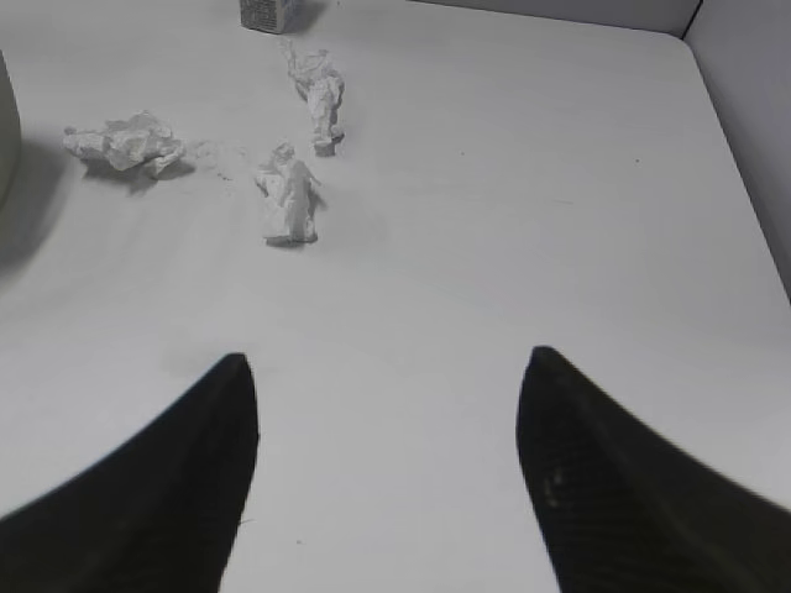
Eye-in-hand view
**Question:** gripper has to go right for the strips near 291,199?
**Answer:** No.

**Question:** How far do the arm's fingertips sit from the wad near 127,141 in cm? Number only.
**Answer:** 37.4

**Question:** What forward distance along the gripper's pointing direction separates the fingertips from the strips near 291,199 in cm? Number only.
**Answer:** 28.9

